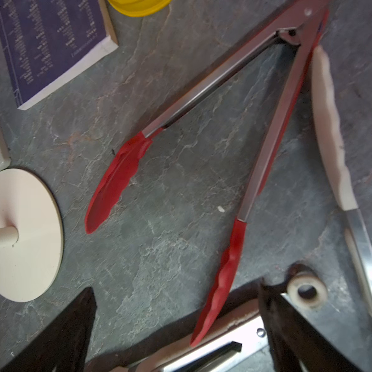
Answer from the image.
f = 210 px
[request] From where the fingers are now, what move reaches the hinge at (293, 34)? Give all three directions. [cm] Count left and down and forward as positive.
[reply] (-7.7, -10.8, 10.3)
